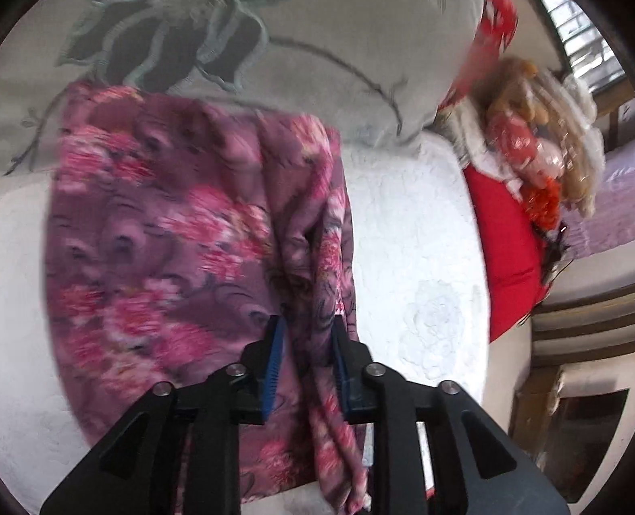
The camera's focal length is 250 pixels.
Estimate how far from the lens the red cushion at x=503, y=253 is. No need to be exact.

426 mm

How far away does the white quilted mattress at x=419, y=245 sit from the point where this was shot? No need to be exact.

266 mm

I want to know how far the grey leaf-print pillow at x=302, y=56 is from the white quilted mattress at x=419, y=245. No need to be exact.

224 mm

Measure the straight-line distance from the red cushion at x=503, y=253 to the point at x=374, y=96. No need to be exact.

446 mm

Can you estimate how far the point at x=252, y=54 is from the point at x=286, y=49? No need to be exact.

25 mm

